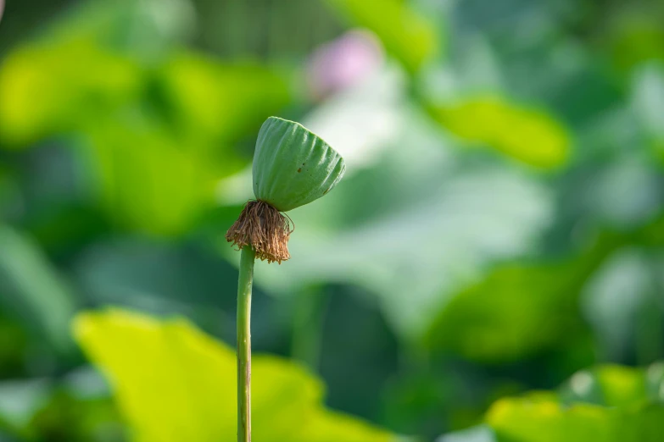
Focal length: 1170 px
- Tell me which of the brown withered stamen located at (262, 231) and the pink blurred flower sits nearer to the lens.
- The brown withered stamen.
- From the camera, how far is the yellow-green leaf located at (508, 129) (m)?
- Approx. 1.7 m.
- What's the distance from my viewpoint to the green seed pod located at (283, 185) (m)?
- Approx. 0.8 m.
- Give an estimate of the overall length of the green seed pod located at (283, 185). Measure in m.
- Approx. 0.1 m.
